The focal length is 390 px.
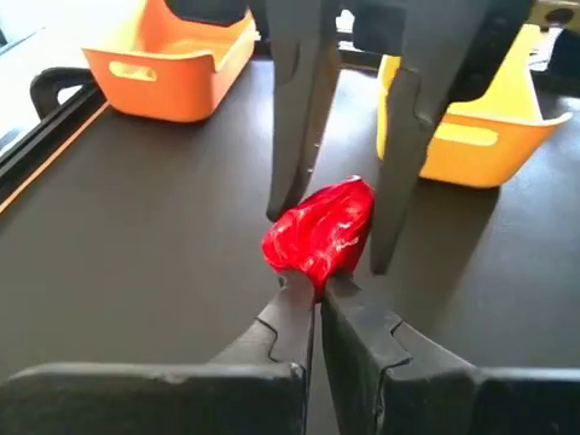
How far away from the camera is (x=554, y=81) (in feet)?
1.49

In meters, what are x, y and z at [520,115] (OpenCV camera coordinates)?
(0.207, -0.092, 0.356)

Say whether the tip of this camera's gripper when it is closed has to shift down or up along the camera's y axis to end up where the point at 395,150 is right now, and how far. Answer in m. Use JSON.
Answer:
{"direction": "up", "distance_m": 0.041}

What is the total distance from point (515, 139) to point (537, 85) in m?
0.23

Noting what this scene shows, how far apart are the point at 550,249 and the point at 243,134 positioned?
28.2 cm

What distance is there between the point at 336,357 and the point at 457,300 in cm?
21.4

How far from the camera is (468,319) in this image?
0.26 meters

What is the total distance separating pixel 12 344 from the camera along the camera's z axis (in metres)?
0.24

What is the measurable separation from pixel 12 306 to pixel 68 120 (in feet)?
0.68

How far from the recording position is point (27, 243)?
0.958 feet

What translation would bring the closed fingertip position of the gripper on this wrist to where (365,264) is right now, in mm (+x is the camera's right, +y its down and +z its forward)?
(47, 14, 177)

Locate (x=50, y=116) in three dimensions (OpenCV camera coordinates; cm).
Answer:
(-24.0, -10.1, 38.4)

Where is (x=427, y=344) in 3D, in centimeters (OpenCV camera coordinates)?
(2.3, 2.2, 6.7)

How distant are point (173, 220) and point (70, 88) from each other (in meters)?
0.23

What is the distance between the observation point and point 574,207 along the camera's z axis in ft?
1.08

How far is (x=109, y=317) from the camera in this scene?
0.828ft

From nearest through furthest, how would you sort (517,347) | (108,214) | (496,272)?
(517,347)
(496,272)
(108,214)

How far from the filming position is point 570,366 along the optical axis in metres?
0.24

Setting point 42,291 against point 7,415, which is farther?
point 42,291

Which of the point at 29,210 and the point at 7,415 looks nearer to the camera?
the point at 7,415

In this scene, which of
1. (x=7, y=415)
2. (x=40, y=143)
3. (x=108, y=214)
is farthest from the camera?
(x=40, y=143)

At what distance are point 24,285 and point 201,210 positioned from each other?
0.443 feet

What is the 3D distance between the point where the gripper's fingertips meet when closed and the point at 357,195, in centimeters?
3.1

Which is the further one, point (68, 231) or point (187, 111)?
point (187, 111)

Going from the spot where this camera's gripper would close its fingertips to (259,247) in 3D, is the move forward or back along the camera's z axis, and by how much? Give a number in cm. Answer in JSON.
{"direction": "forward", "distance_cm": 18.5}

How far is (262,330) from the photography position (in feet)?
0.23

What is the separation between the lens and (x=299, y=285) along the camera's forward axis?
0.10 metres
